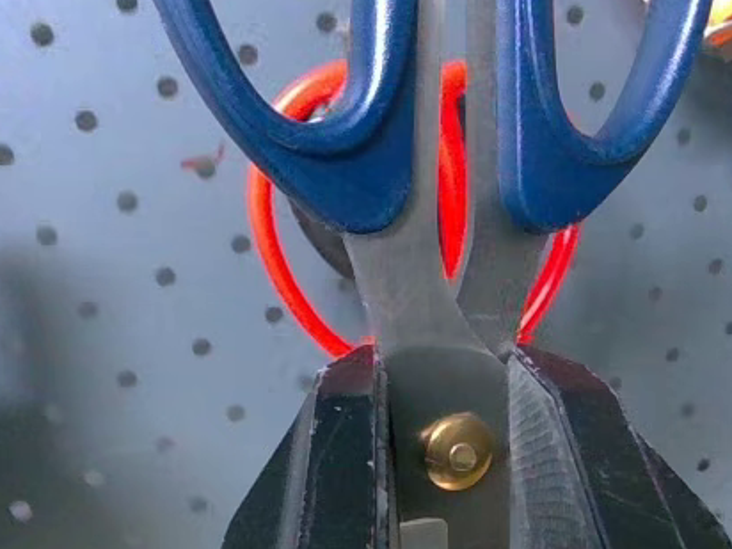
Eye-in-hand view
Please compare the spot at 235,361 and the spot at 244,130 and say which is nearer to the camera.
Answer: spot at 244,130
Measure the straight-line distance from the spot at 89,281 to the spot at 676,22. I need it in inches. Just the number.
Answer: 7.5
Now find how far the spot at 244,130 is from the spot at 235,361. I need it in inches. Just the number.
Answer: 6.9
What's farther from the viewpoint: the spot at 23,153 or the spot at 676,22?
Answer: spot at 23,153
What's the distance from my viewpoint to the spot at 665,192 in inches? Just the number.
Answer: 9.7
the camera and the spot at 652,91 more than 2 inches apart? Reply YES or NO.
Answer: YES.
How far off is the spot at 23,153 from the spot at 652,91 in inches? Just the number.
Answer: 7.5
